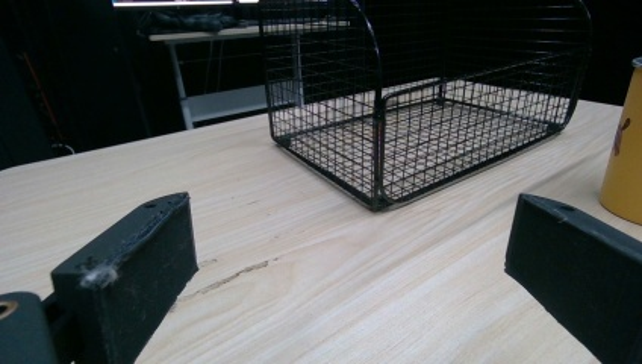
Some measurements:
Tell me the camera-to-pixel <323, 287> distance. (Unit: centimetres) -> Seen from the camera, pixel <323, 287> lies at a depth of 21.3 centimetres.
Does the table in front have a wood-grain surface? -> Yes, the tabletop has a pale wood-grain surface.
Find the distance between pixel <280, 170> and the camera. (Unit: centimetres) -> Pixel <280, 170> has a depth from the camera of 36.8 centimetres.
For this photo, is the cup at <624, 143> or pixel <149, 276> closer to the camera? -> Of the cup at <624, 143> and pixel <149, 276>, the shallower in depth is pixel <149, 276>.
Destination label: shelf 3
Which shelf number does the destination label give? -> Shelf 3
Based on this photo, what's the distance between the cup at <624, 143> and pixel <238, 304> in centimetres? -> In the real scene, the cup at <624, 143> and pixel <238, 304> are separated by 31.3 centimetres, point to point.
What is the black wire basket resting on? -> The light wooden table
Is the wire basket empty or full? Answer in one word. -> Empty
